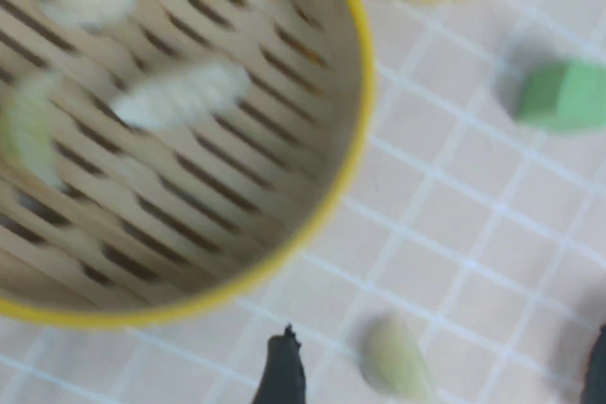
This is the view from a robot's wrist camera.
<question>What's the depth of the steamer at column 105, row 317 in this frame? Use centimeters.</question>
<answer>about 24.4 centimeters</answer>
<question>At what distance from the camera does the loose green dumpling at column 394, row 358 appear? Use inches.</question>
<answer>about 12.8 inches</answer>
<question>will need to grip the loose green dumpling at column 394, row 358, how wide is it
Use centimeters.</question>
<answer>about 3.5 centimeters</answer>
